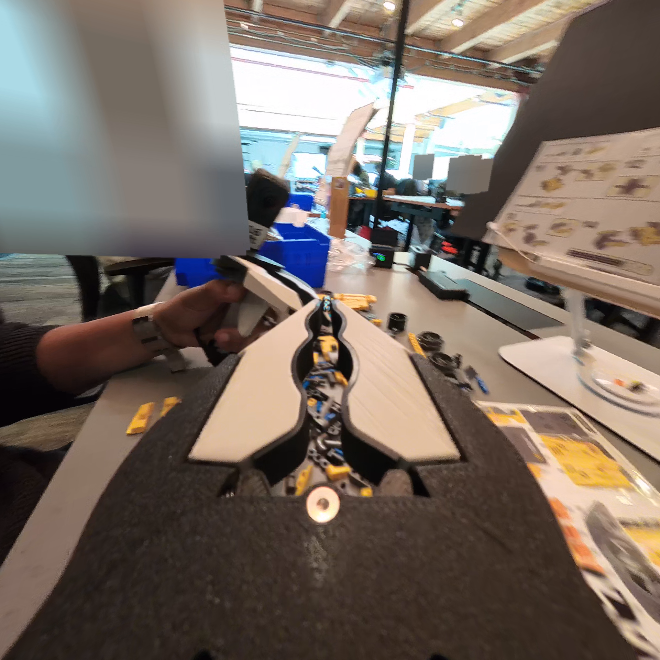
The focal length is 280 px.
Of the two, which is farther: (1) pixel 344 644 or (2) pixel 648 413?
(2) pixel 648 413

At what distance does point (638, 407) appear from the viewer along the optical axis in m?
0.296

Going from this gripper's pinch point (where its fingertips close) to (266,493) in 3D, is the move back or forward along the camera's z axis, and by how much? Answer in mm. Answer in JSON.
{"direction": "back", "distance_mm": 95}

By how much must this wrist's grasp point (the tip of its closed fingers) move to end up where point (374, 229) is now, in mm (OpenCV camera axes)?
(123, -263, 608)

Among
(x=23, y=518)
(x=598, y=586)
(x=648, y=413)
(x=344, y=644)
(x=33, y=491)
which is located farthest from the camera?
(x=648, y=413)

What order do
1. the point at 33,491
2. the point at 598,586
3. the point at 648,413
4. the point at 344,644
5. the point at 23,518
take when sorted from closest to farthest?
the point at 344,644 → the point at 598,586 → the point at 23,518 → the point at 33,491 → the point at 648,413

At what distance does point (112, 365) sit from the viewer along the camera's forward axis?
31.0 centimetres

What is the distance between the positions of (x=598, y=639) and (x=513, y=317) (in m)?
0.555

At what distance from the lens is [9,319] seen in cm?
184.0

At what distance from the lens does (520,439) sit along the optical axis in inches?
10.36

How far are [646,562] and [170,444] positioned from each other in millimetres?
295

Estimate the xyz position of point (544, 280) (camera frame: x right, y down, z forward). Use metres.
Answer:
(0.241, -0.056, 0.311)

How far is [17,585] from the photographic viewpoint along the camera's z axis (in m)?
0.156

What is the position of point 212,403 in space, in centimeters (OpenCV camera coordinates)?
(-3.3, 2.1, 7.8)

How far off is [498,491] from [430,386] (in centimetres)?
3.1

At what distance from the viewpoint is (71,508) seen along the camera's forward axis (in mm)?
193

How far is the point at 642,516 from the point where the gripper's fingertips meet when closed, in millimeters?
282

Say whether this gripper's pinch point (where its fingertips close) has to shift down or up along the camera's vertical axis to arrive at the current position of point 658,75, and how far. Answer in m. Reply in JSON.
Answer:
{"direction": "up", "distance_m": 0.225}

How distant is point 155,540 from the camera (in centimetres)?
4.7

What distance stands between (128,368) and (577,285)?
0.494 meters

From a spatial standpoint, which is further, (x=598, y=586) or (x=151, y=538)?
(x=598, y=586)

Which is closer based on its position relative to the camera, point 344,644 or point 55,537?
point 344,644

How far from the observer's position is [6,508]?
0.765 ft

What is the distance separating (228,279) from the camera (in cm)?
25.2

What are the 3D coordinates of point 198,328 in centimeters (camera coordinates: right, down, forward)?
(-14.3, -0.2, 30.2)

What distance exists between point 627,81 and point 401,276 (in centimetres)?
44.7

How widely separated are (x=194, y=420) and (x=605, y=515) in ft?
0.969
